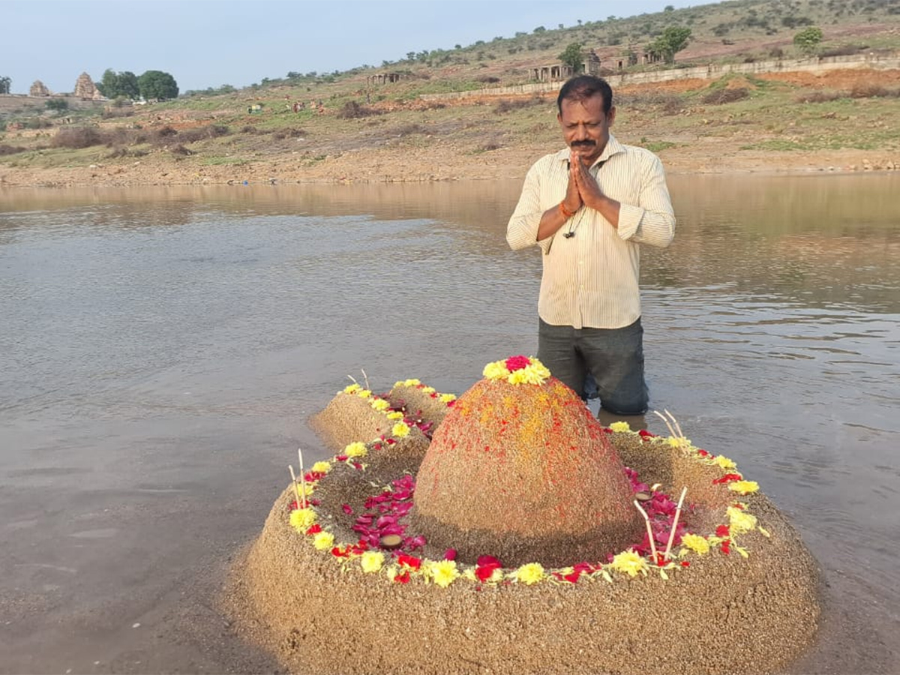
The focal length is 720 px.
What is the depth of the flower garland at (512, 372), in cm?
307.8
